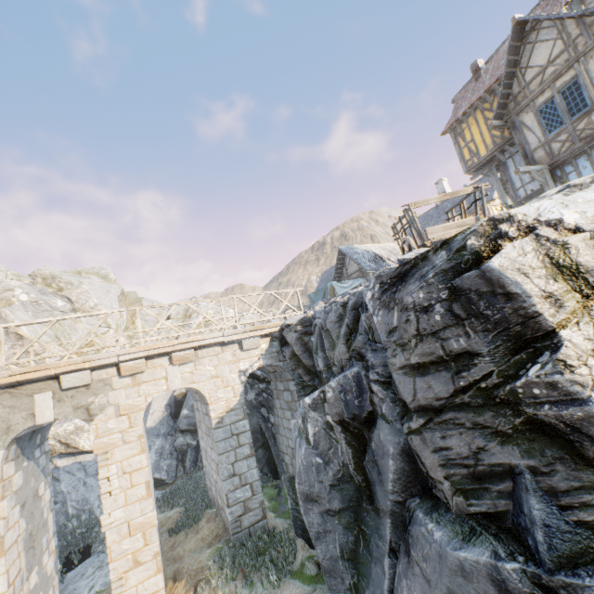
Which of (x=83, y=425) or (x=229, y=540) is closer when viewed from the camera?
(x=229, y=540)

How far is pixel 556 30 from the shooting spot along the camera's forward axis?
1135 centimetres

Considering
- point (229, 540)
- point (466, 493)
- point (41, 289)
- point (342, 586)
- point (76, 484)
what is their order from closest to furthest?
point (466, 493)
point (342, 586)
point (229, 540)
point (76, 484)
point (41, 289)

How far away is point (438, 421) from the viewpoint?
476 cm

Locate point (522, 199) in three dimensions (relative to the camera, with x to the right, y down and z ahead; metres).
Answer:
(12.00, -5.20, 15.77)

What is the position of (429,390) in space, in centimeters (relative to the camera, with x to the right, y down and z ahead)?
(216, 152, 486)

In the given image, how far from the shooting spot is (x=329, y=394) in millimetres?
7020

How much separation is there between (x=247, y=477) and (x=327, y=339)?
521 cm

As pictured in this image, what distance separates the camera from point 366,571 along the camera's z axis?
6039 mm

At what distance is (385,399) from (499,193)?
1698 centimetres

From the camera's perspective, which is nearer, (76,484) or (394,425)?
(394,425)

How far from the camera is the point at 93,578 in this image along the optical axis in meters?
10.1

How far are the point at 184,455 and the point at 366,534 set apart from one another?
53.7ft

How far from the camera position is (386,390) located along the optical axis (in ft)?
19.4

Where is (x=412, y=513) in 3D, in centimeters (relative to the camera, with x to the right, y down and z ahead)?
(202, 378, 518)

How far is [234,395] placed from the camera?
9.73m

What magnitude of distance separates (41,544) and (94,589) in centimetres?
257

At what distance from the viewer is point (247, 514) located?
902 centimetres

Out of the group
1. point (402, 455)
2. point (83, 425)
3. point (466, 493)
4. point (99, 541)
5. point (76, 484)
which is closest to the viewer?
point (466, 493)

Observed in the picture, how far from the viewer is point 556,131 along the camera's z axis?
12.0 m

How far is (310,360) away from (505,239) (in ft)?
20.5

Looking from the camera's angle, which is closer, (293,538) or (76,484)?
(293,538)

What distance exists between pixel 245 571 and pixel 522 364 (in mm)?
8332
